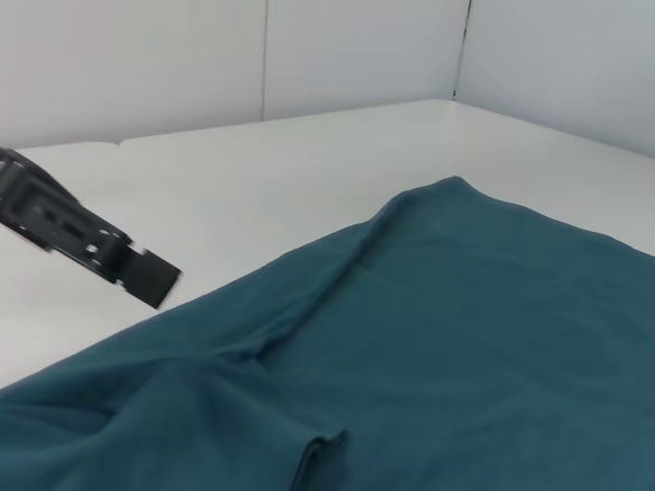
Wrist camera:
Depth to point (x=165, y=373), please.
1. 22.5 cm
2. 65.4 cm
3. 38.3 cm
3
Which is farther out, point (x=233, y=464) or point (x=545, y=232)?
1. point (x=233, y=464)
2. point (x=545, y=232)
2
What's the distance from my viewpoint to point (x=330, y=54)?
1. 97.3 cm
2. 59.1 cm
1
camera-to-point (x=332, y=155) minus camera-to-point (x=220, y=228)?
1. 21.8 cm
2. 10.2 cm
1
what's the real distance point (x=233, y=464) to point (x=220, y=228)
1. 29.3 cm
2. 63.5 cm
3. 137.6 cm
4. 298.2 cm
1
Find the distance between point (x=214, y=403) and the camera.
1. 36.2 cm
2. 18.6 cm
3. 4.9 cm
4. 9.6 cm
1
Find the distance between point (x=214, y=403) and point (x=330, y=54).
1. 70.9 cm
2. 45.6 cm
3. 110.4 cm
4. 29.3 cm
1
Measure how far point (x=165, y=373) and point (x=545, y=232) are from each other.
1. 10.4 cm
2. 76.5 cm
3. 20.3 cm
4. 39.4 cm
4
